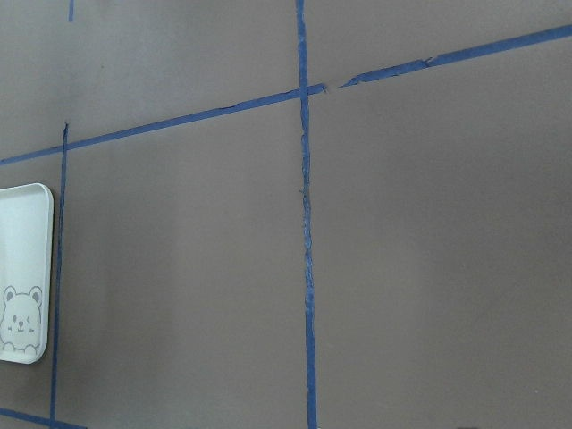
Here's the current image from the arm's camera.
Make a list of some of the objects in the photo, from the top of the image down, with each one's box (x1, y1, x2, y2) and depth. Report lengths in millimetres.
1. blue tape: [297, 0, 317, 429], 423 mm
2. blue tape: [341, 25, 572, 88], 347 mm
3. white tray: [0, 183, 54, 364], 652 mm

